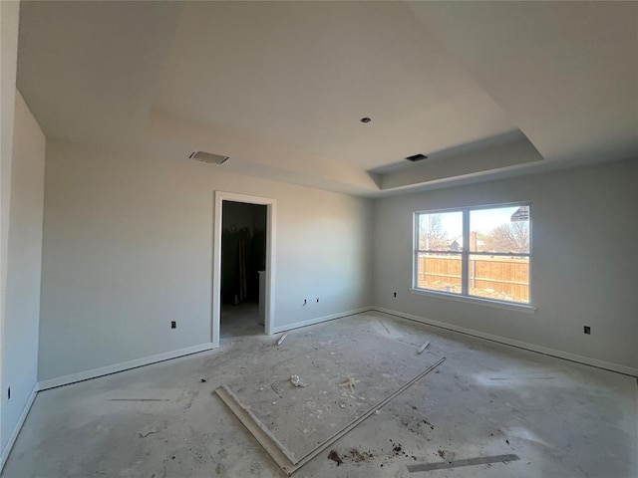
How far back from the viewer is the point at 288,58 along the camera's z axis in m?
1.92

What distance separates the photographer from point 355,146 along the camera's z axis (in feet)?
12.0

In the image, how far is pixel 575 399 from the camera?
2559 millimetres

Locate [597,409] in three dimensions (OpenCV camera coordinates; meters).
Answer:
(2.47, 1.52, 2.40)

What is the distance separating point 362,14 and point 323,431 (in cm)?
285

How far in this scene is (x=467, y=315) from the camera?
14.7ft

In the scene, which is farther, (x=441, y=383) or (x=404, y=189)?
(x=404, y=189)

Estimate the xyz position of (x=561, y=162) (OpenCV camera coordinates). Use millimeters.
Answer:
(3000, -942, 3340)

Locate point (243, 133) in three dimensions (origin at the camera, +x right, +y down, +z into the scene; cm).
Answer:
(-90, -126, 323)

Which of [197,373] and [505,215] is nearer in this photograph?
[197,373]

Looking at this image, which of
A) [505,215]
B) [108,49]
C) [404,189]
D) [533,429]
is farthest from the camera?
[404,189]

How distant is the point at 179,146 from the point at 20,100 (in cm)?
118

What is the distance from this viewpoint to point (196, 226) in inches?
141

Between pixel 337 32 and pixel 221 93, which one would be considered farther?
pixel 221 93

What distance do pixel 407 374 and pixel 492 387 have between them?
0.83 meters

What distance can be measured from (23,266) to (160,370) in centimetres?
164

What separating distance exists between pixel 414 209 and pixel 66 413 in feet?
17.6

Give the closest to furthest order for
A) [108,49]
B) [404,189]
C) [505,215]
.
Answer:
1. [108,49]
2. [505,215]
3. [404,189]

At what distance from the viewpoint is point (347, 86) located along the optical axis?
226 centimetres

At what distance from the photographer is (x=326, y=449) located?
6.32 ft

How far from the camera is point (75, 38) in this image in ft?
4.64

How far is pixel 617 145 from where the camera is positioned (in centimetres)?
279

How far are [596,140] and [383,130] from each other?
6.81ft
